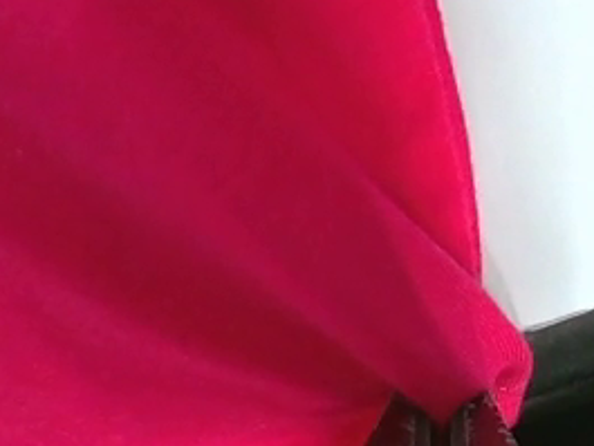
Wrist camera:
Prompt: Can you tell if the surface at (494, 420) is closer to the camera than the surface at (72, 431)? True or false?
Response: True.

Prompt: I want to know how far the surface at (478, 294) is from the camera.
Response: Around 124 mm.

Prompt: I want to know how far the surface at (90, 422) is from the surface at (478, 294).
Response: Around 64 mm.

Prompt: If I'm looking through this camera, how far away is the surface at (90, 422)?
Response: Around 142 mm.

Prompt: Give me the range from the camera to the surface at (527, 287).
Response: Around 131 mm.

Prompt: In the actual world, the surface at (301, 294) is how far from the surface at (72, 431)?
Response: Around 46 mm.

